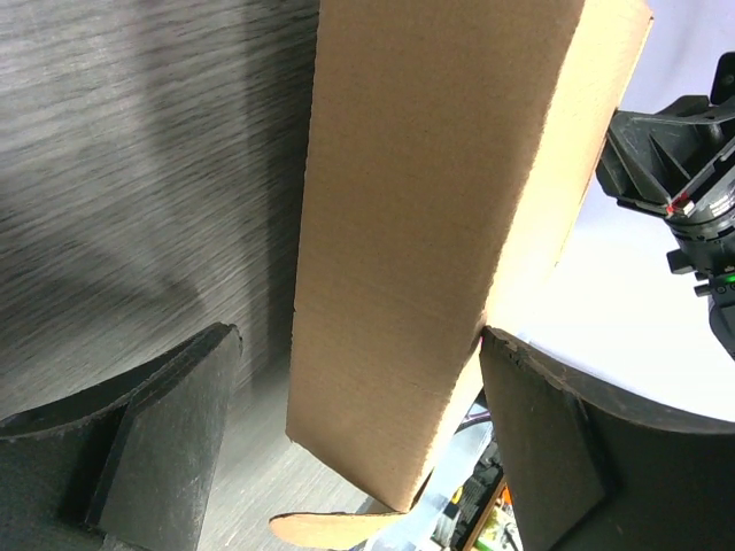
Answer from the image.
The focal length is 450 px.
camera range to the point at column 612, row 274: 28.6 in.
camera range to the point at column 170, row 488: 3.7 in.
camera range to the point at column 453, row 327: 5.3 in.
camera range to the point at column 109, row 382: 3.6 in.
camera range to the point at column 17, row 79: 3.6 in.
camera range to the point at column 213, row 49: 4.8 in.
